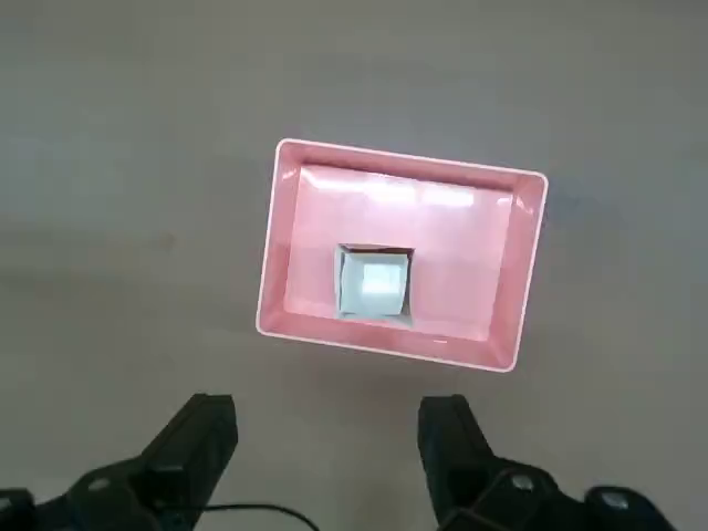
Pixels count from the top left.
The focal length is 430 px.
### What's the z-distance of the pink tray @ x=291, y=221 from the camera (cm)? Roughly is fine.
60 cm or so.

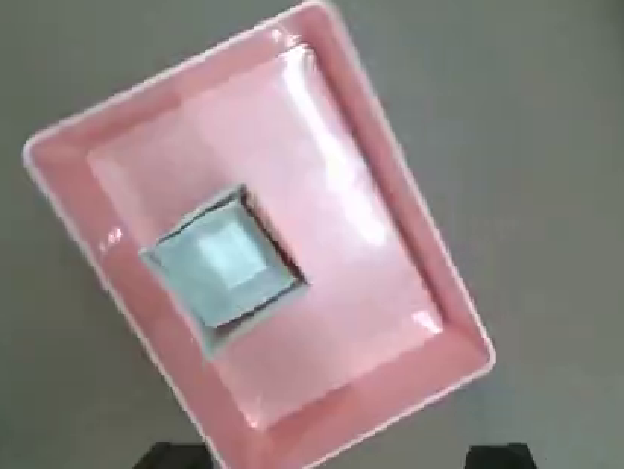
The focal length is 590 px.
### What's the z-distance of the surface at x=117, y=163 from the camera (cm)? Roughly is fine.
53 cm or so.

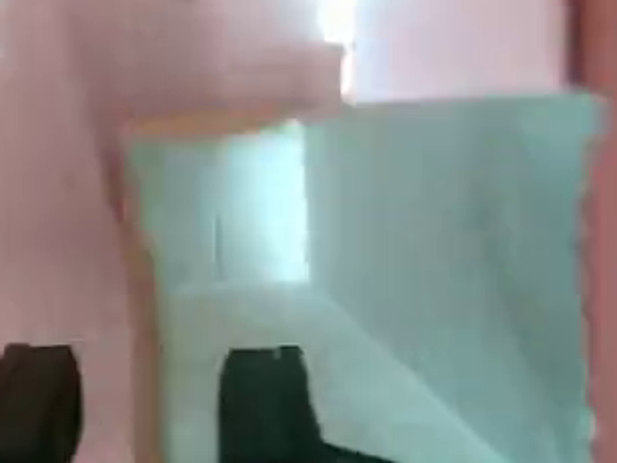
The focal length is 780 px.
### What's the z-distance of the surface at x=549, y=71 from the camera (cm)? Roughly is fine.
28 cm or so.

